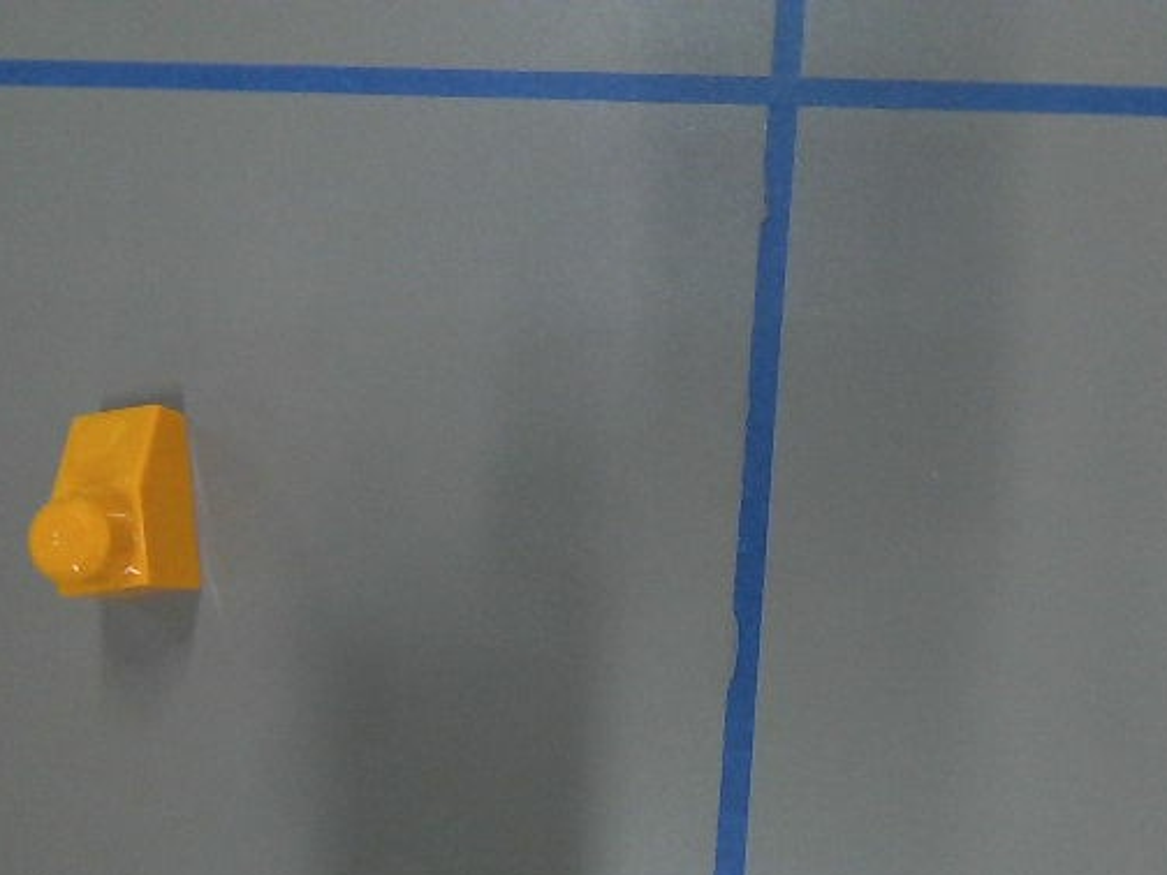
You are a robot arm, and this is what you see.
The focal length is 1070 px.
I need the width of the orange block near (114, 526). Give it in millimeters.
Something like 52 millimeters.

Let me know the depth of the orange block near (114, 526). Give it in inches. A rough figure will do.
The orange block near (114, 526) sits about 13 inches away.

